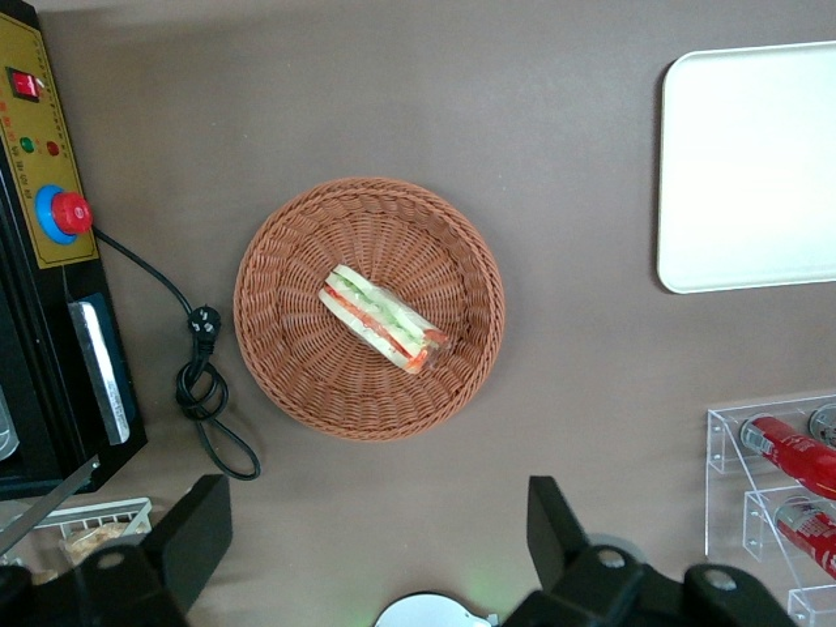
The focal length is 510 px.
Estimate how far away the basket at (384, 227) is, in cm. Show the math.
Physical size ≈ 28.9 cm
Edge pixels: (234, 309), (503, 309)
Size in pixels = 503 - 234 = 269 px
Distance = focal length × physical size / size in pixels = 510 × 28.9 / 269 = 54.8 cm
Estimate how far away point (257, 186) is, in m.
0.566
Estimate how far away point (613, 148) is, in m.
0.570
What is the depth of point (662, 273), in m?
0.601
